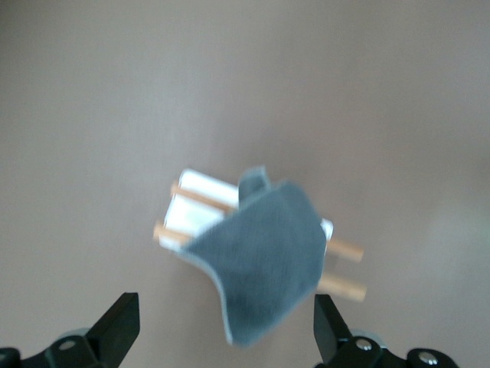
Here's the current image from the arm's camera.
Could you estimate how far the grey cloth at <262, 254> is from the camera? [centimeters] Digits only.

27.7

Where does the grey cloth at <262, 254> sit laterally compared with the fingertips? [centimeters]

right by 2.5

